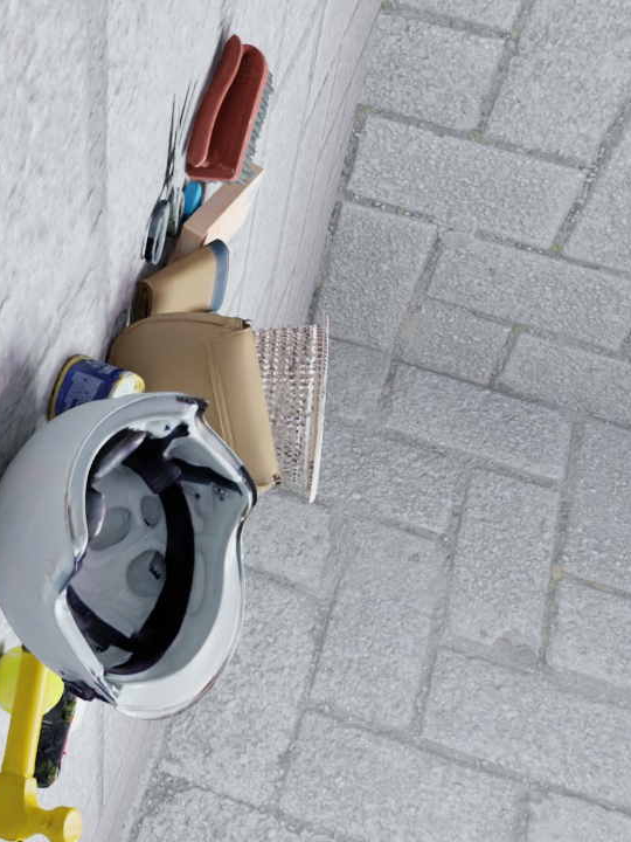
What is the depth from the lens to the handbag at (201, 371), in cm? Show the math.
Edge pixels: (111, 342), (276, 481)
True size across the line of sight ≈ 21.0 cm
Size in the image = √((276 - 111)² + (481 - 342)²) = 216 px
Focal length ≈ 1070 px
Depth = focal length · true size / size in the image = 1070 · 21.0 / 216 = 104.0 cm
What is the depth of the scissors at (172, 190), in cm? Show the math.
Edge pixels: (192, 83), (156, 267)
True size across the line of sight ≈ 18.0 cm
Size in the image = √((192 - 156)² + (267 - 83)²) = 187 px
Depth = focal length · true size / size in the image = 1070 · 18.0 / 187 = 103.0 cm
